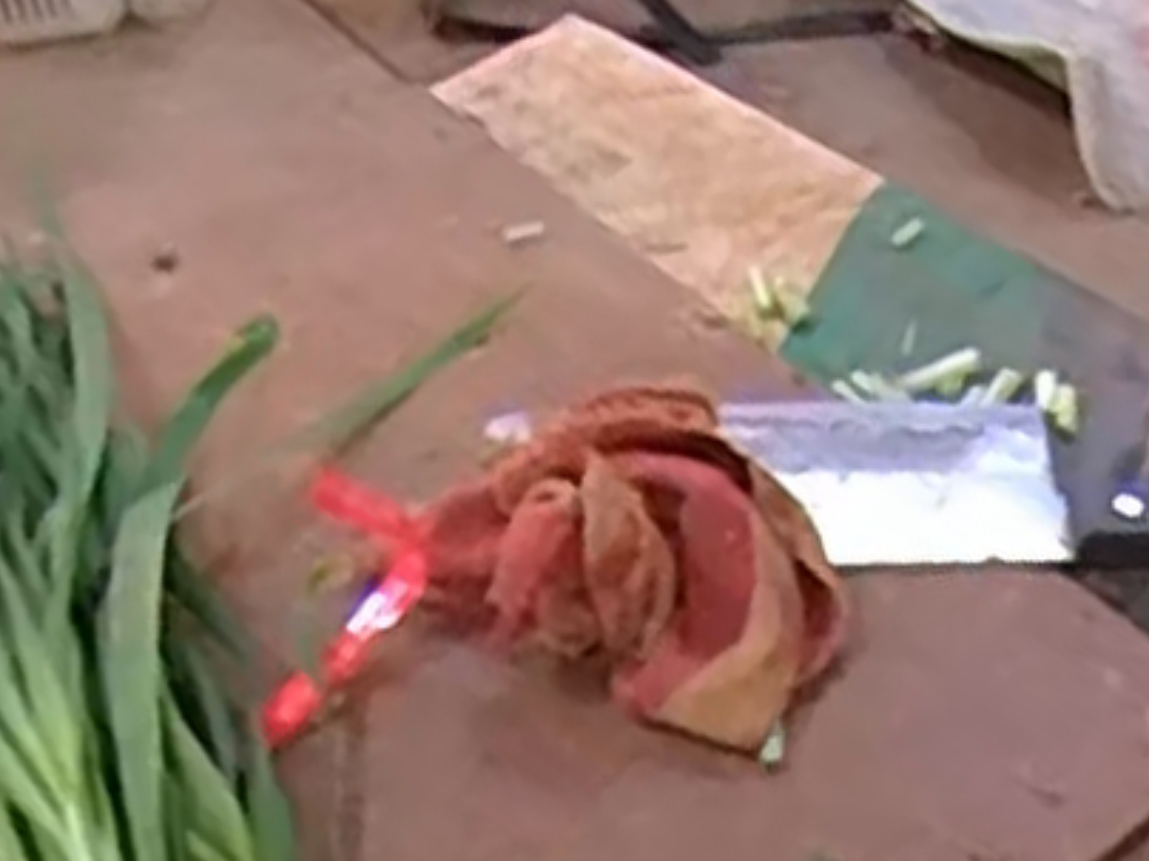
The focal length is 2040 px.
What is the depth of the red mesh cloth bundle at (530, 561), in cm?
55.5
